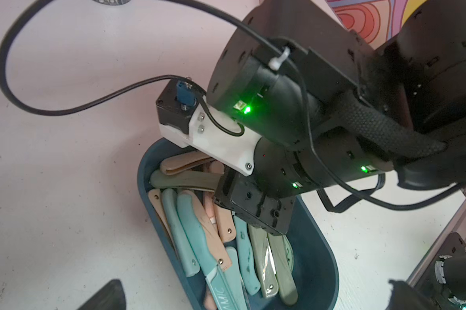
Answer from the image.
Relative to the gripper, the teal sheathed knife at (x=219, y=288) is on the left.
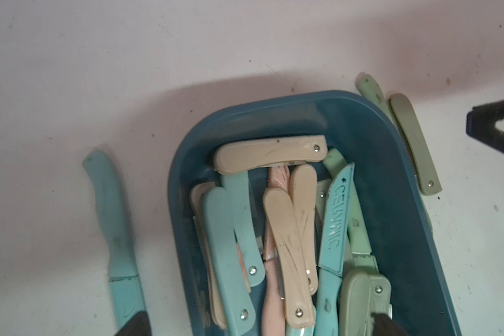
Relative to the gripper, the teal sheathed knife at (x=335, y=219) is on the right.
